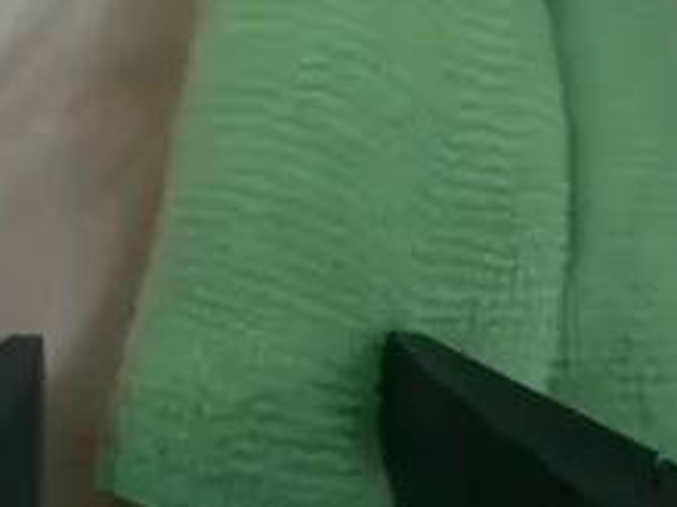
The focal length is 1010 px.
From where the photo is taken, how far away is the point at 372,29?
4.66 inches

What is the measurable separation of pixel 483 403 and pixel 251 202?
0.110 feet

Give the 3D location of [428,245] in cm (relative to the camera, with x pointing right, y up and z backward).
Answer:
(0.9, 0.1, -11.8)

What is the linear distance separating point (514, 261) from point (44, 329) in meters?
0.055

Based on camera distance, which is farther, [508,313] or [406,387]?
[508,313]

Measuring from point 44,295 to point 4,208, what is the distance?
1.1 centimetres

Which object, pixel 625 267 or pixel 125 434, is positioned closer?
pixel 125 434

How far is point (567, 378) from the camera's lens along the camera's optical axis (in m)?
0.134

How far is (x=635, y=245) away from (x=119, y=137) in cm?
6.9

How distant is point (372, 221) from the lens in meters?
0.115

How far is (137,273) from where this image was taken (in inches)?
4.63

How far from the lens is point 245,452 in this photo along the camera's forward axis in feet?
0.346

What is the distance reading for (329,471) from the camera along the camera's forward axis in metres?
0.109

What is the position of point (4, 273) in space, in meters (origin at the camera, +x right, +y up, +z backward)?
(-0.037, -0.002, -0.109)

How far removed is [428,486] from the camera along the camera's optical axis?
98 millimetres

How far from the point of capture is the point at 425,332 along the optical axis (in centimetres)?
11.7

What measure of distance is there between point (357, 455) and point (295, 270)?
0.068 feet

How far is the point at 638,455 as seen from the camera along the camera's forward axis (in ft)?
0.274

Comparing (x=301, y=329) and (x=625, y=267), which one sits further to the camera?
(x=625, y=267)

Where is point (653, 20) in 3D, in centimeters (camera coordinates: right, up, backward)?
(4.4, 3.3, -15.3)

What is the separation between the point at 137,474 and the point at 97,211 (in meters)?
0.032
